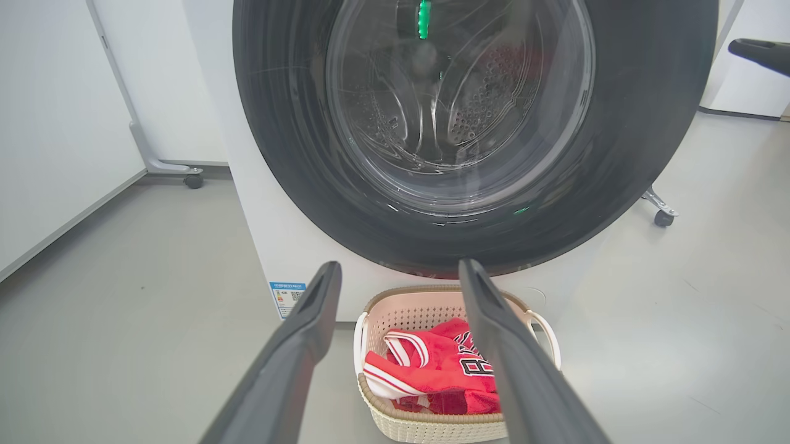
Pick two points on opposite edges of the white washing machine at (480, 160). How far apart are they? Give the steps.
True span ≈ 51.6 cm
Opposite edges: (229, 160), (668, 160)
Span in pixels = 668 - 229 = 439 px
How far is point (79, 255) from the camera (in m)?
0.728
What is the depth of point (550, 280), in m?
0.522
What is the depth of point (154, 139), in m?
0.962
